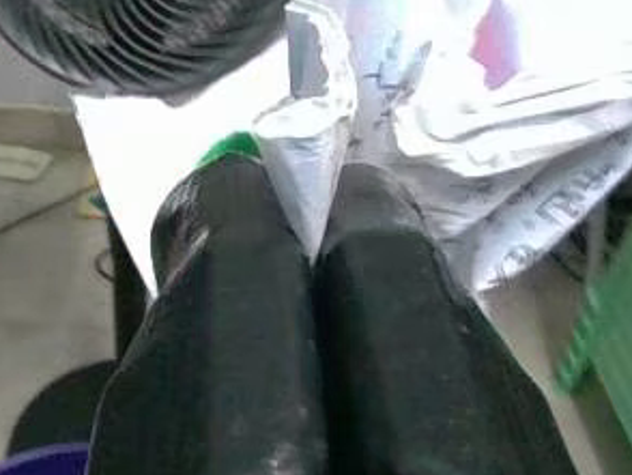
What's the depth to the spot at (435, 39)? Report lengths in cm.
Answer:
Maybe 10.2 centimeters.
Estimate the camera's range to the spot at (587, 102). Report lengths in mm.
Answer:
103 millimeters from the camera.
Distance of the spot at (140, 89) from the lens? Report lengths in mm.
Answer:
It's roughly 653 millimeters from the lens.
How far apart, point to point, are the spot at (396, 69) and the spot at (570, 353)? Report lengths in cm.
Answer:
It comes to 115.1 centimeters.
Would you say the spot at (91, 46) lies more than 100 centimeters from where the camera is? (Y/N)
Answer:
N
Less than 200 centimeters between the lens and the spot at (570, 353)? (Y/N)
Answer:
Y
